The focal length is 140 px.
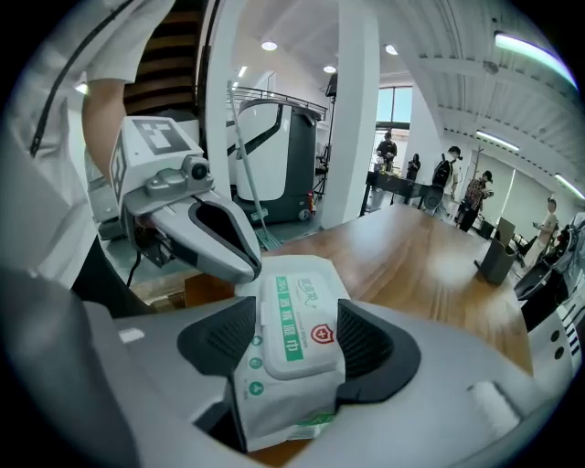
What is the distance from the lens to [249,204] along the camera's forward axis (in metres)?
1.149

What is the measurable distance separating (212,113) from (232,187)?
112.8 centimetres

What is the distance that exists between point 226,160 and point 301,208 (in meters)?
0.811

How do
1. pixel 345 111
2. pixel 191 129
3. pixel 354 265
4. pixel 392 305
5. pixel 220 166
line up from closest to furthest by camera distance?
pixel 392 305 → pixel 354 265 → pixel 220 166 → pixel 345 111 → pixel 191 129

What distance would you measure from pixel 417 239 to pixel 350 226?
216 mm

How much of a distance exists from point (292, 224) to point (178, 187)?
4.040 ft

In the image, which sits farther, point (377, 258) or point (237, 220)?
point (377, 258)

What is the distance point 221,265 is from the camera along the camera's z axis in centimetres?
9.4

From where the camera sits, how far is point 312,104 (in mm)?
5503

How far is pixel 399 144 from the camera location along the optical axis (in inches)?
153.63

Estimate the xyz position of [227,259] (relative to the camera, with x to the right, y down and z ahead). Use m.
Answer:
(-0.051, 0.020, 0.097)

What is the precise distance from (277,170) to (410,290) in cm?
110.4

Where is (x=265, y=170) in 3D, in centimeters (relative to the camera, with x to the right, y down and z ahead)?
(-22.8, -48.6, 102.0)

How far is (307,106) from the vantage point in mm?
5279

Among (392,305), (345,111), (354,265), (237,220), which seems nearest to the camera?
(237,220)

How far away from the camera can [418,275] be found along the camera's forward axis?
212mm

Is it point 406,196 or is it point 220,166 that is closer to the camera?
point 220,166

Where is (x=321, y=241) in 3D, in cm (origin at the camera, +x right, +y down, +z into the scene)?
(5.8, 2.1, 29.6)

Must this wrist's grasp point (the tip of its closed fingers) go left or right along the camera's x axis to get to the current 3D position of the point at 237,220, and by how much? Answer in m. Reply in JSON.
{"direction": "left", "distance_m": 0.052}

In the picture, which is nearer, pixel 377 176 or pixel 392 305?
pixel 392 305

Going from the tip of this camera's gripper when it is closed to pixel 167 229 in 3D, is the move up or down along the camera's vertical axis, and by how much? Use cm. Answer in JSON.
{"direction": "up", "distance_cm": 5.5}

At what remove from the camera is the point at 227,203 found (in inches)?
5.75

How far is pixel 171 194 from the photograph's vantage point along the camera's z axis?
9.6cm

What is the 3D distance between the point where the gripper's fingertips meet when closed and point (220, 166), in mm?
760

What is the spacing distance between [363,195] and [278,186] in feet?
2.327

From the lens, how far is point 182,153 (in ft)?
0.324

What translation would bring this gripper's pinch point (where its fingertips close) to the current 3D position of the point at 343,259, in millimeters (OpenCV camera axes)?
(99, -2, 145)
